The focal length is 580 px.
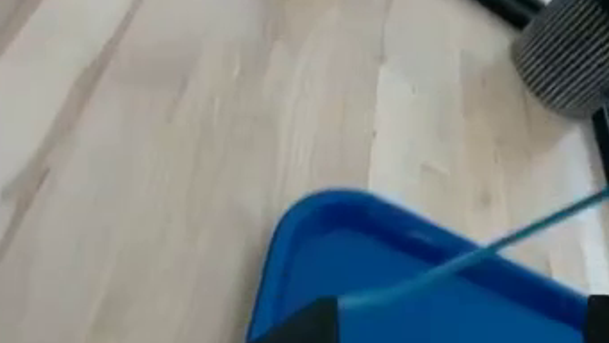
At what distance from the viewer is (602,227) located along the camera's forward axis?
525 millimetres

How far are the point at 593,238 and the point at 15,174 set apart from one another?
46.1 cm

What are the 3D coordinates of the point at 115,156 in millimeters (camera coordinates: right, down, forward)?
(-101, -7, 338)

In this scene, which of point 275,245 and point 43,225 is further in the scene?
point 275,245

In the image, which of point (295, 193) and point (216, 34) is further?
point (216, 34)

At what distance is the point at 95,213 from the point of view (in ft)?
1.027

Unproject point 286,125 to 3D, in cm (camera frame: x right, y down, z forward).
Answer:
(-1.0, -3.1, 41.0)

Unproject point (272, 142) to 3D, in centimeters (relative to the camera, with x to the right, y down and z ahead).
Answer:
(-1.9, -1.9, 39.5)

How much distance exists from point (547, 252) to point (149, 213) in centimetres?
32.3

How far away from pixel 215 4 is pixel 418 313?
0.872 ft

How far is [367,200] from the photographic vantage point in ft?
1.224

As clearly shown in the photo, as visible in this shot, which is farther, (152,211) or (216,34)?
(216,34)

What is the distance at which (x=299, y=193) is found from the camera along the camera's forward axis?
1.248ft

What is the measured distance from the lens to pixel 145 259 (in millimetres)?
310

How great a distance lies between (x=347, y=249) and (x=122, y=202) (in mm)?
135

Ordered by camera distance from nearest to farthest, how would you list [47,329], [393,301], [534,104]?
[47,329], [393,301], [534,104]

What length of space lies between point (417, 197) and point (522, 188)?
0.433 feet

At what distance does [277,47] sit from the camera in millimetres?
452

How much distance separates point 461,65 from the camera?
0.567 meters

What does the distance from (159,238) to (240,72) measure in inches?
5.76

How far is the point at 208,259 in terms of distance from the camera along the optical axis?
1.065 ft

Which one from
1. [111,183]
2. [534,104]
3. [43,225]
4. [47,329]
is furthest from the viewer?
[534,104]

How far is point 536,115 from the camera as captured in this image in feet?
1.910
